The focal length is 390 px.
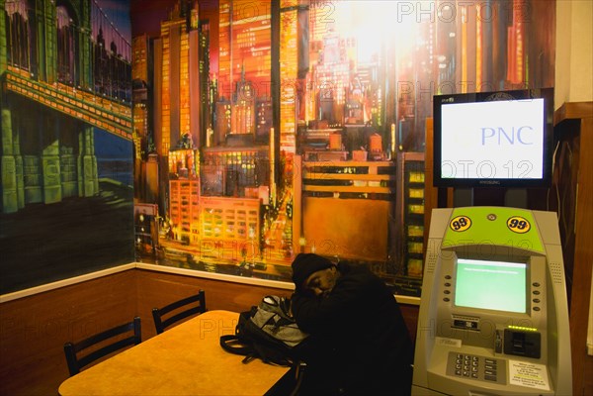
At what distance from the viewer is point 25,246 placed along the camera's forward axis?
104 inches

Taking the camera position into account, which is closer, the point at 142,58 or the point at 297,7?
the point at 297,7

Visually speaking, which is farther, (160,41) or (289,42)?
(160,41)

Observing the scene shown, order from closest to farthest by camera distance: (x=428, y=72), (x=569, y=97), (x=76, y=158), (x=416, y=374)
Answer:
(x=416, y=374), (x=569, y=97), (x=428, y=72), (x=76, y=158)

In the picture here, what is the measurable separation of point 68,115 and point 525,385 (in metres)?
3.17

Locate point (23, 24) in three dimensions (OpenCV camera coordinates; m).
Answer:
(-1.80, -1.15, 2.61)

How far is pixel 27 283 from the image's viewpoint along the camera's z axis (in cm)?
263

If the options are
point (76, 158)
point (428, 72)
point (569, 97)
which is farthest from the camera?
point (76, 158)

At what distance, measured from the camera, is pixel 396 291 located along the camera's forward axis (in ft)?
8.36

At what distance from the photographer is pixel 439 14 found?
93.9 inches

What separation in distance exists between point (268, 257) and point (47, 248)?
1546 mm

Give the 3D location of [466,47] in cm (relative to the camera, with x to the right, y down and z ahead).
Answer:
(101, -90, 234)

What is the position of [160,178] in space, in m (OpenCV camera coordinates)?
(-1.15, -0.16, 3.35)

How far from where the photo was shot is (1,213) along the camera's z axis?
2.51 m

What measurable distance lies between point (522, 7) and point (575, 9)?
388 mm

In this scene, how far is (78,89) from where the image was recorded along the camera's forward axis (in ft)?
9.77

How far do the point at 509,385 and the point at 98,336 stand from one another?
1.85 m

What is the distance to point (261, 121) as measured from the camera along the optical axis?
9.46 feet

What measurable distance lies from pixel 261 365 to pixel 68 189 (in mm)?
2025

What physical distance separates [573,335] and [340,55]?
1997mm

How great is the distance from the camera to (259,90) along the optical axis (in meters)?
2.88

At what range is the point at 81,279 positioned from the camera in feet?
9.72

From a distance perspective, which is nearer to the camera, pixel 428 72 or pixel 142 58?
pixel 428 72
